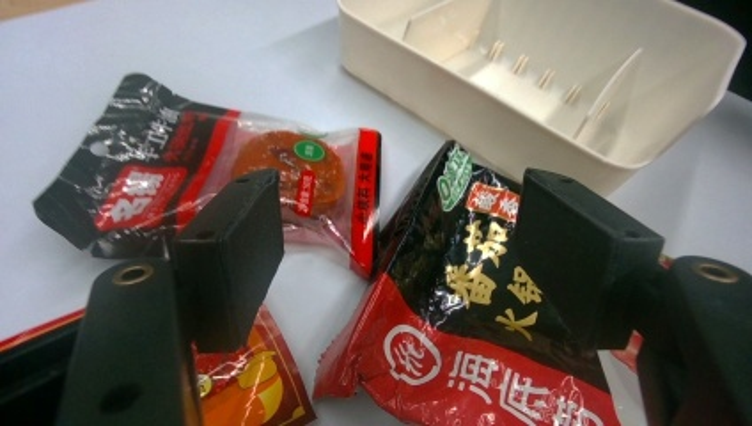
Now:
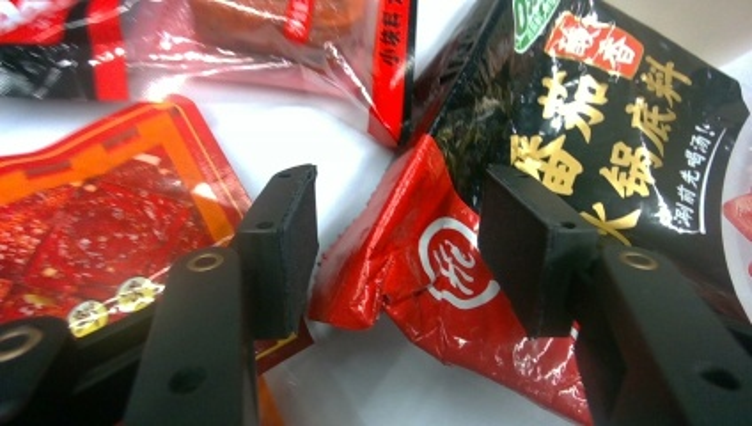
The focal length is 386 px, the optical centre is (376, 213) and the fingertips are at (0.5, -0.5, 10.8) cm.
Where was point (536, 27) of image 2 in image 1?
[457, 193]
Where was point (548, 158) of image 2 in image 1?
[473, 280]
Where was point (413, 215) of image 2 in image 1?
[379, 323]
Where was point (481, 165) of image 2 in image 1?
[426, 287]
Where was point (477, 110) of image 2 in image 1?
[420, 252]
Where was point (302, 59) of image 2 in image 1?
[305, 224]
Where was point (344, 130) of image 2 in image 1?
[334, 268]
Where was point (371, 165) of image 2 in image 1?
[354, 291]
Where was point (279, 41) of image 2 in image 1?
[291, 216]
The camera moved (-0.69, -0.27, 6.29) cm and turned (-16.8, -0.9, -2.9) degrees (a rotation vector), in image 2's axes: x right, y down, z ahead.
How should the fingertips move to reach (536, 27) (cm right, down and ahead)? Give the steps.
Same point in image 1: (457, 193)
Lens distortion: small
Without the rotation = (457, 193) rotated by (16.8, 0.9, 2.9) degrees = (472, 79)
Parallax in x = 472 - 536 = -64 px
Pixels from centre = 472 - 376 = 96 px
Depth = (focal length × move right - pixels from centre × move ahead) / parallax = (386 × (-0.69) - 96 × 6.29) / (-64) = (-266.34 - 603.84) / (-64) = -870.18 / (-64) = 13.6 cm
Right of the camera = (x - centre x) × depth / focal length = (536 - 376) × 13.6 / 386 = 5.6 cm
Down from the camera = (y - centre y) × depth / focal length = (27 - 213) × 13.6 / 386 = -6.6 cm
Offset = (right, down, depth) - fingertips = (5.6, -6.6, 13.6) - (0.5, -0.5, 10.8) = (5.1, -6.1, 2.8) cm
Between the fingers? no
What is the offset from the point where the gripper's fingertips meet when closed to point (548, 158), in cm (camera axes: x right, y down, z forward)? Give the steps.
Same point in image 1: (473, 280)
Lens distortion: small
Without the rotation = (473, 280) rotated by (16.8, 0.9, 2.9) degrees = (478, 171)
Parallax in x = 478 - 548 = -70 px
Pixels from centre = 478 - 376 = 102 px
Depth = (focal length × move right - pixels from centre × move ahead) / parallax = (386 × (-0.69) - 102 × 6.29) / (-70) = (-266.34 - 641.58) / (-70) = -907.92 / (-70) = 13.0 cm
Right of the camera = (x - centre x) × depth / focal length = (548 - 376) × 13.0 / 386 = 5.8 cm
Down from the camera = (y - centre y) × depth / focal length = (158 - 213) × 13.0 / 386 = -1.9 cm
Offset = (right, down, depth) - fingertips = (5.8, -1.9, 13.0) - (0.5, -0.5, 10.8) = (5.3, -1.4, 2.2) cm
Between the fingers? no
